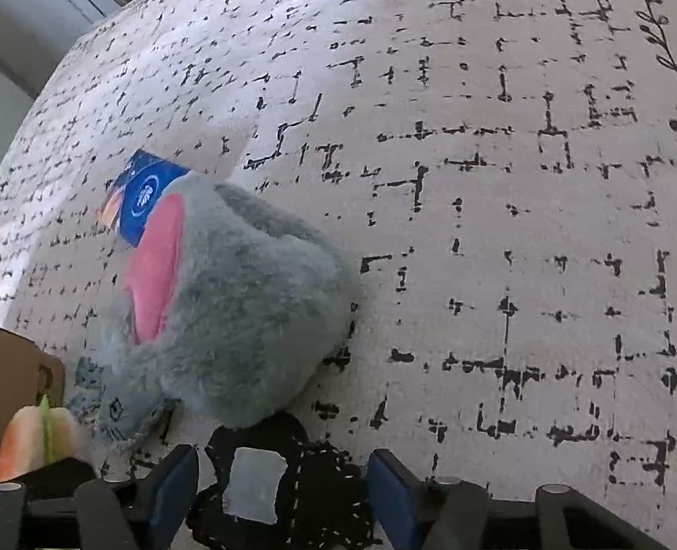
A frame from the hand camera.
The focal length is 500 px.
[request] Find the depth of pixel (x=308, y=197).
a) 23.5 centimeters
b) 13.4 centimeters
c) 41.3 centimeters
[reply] a)
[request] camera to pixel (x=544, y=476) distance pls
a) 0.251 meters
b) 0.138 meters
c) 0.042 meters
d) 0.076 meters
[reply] b)
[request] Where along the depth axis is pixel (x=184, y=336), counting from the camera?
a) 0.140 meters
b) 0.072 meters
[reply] a)
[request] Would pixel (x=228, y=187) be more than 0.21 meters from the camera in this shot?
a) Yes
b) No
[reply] b)
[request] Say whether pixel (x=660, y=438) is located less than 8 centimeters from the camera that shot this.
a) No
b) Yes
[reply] a)
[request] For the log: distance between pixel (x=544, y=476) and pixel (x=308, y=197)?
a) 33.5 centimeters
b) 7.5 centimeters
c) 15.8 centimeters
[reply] c)
